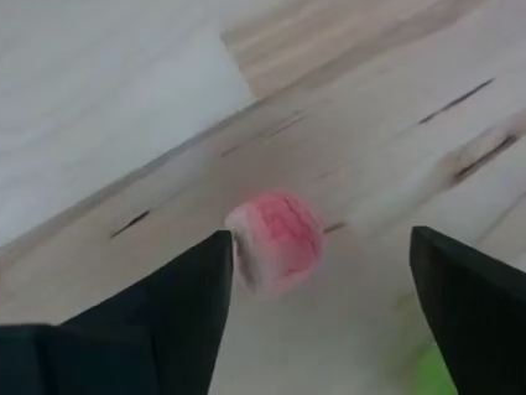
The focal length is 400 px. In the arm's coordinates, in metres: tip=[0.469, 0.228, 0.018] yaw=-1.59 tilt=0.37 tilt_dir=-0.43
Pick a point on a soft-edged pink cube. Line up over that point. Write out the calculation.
Soft-edged pink cube: pixel (271, 223)
Going straight down, the gripper lands at: (317, 244)
Offset right in the image ≈ -0.013 m
Offset up in the image ≈ 0.007 m
Image right, in the arm's axes = (cos(yaw), sin(yaw)) = (cos(-1.59), sin(-1.59)) = (-0.019, -1.000)
Image up, in the arm's axes = (-sin(yaw), cos(yaw)) = (1.000, -0.019)
Move = offset right · image right + offset up · image up = -0.013 · (-0.019, -1.000) + 0.007 · (1.000, -0.019) = (0.007, 0.013) m
Goal = tip + move = (0.469, 0.228) + (0.007, 0.013) = (0.476, 0.241) m
Length of the move = √(0.007² + 0.013²) = 0.015 m
Lined up before moving (within 0.02 m)? 0.015 < 0.02, so yes
